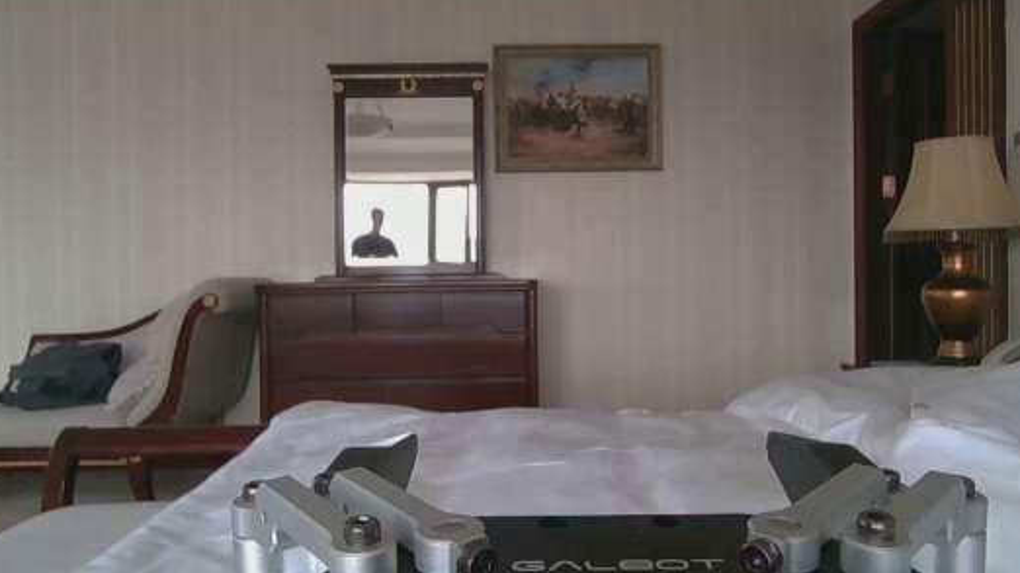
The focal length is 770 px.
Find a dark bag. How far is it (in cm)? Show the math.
Position in the image: (69, 374)
Edges: (58, 345), (58, 407)
Apparent span = 407 − 345 = 62 px
Actual span ≈ 25.7 cm
Depth = focal length × actual span / apparent span = 770 × 25.7 / 62 = 319.2 cm
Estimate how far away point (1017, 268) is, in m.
2.511
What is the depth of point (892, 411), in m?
1.297
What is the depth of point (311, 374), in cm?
316.5
